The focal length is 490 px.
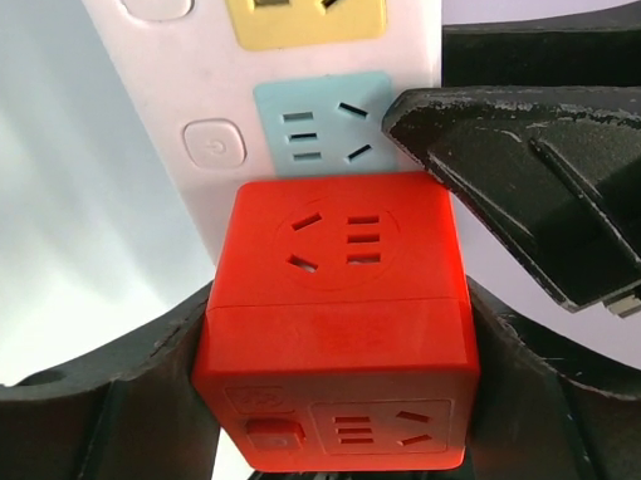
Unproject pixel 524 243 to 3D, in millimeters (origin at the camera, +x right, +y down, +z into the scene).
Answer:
(55, 1, 128)

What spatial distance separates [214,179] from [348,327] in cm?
6.0

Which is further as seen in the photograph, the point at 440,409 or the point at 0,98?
the point at 0,98

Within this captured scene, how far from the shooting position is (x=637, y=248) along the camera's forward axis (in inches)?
4.55

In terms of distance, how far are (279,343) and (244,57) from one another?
62 millimetres

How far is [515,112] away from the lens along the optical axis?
0.10m

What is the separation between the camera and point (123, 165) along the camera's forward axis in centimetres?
22.3

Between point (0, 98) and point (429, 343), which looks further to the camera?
point (0, 98)

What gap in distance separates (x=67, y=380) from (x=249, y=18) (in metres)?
0.07

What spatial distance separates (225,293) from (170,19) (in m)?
0.06

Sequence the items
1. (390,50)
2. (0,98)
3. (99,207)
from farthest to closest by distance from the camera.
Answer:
(99,207), (0,98), (390,50)

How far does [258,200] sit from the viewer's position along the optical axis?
12.9cm

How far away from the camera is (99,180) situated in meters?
0.21

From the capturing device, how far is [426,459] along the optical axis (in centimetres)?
12.4

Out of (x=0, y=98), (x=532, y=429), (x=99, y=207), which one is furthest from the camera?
(x=99, y=207)

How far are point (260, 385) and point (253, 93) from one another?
2.57 inches

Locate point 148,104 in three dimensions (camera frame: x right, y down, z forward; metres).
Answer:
(-0.042, -0.033, 0.121)

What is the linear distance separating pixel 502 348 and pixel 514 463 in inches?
0.84

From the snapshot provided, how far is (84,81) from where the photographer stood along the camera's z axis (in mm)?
205

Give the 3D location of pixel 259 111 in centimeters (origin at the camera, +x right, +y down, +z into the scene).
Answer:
(-1.5, -3.1, 11.8)

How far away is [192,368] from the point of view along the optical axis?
0.10 meters

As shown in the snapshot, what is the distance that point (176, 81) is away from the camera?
0.379ft

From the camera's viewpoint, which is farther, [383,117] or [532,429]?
[383,117]
